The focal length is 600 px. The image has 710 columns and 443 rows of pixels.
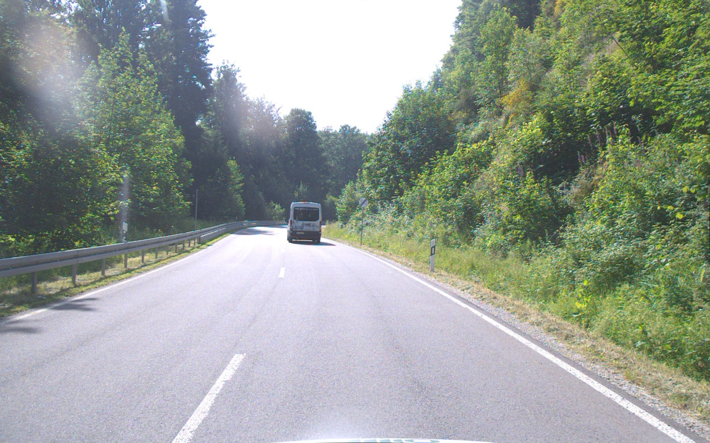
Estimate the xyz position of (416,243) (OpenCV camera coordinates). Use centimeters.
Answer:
(255, 113, 2740)

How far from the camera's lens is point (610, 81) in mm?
21184

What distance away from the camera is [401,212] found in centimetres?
4199

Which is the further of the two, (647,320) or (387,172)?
(387,172)

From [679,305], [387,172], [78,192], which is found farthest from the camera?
[387,172]

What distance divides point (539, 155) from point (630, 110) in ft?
11.9

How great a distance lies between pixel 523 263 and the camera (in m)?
15.0

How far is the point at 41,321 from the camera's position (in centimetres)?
888

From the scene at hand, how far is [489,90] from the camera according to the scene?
1708 inches

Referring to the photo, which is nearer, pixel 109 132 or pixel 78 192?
pixel 78 192

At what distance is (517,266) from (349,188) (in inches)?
1997

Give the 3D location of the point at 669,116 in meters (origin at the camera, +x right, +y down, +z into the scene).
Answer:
(8.08, -2.55, 15.64)

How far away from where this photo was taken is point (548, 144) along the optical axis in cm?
2218

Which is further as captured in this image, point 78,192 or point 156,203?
point 156,203

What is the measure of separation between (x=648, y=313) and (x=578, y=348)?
2.23 meters

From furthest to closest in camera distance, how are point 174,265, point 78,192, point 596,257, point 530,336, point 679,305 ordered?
point 78,192 → point 174,265 → point 596,257 → point 679,305 → point 530,336

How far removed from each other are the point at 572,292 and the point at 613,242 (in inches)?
72.5

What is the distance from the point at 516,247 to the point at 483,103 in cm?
2751

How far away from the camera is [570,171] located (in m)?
21.5

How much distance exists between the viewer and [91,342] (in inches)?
292

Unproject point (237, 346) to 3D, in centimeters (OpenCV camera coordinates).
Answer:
(-148, 147, 714)

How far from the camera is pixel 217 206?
7551cm

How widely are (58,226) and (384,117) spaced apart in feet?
117
